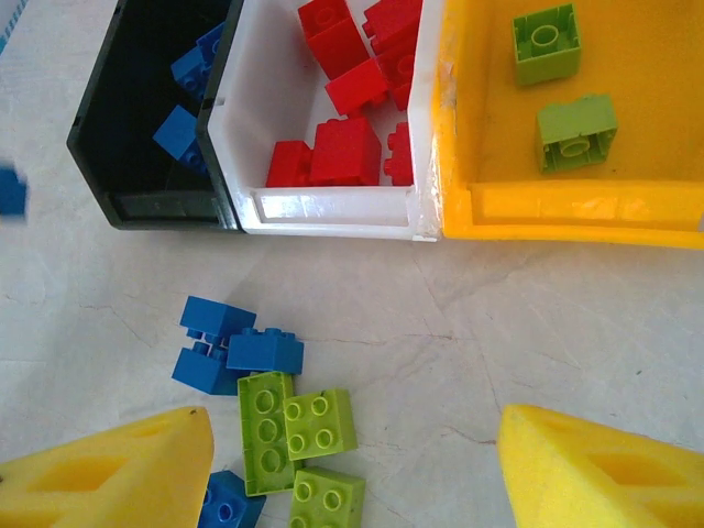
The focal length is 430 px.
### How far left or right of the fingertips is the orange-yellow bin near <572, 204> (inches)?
4 to the right

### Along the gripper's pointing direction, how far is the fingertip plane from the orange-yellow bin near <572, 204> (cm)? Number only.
11

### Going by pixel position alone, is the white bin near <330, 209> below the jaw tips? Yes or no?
no

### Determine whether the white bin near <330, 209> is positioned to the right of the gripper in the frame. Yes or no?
no

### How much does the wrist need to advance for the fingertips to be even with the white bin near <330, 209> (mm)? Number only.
154

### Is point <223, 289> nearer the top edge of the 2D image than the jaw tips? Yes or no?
yes

